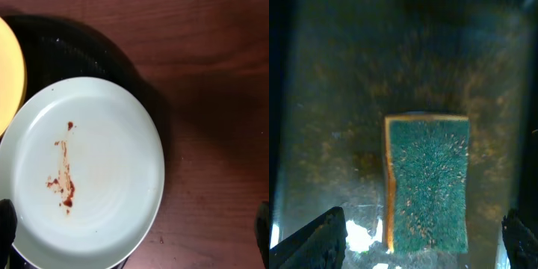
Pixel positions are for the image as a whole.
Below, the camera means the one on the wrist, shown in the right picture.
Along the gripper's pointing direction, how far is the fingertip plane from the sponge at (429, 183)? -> Around 5.2 centimetres to go.
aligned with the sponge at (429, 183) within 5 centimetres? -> Yes.
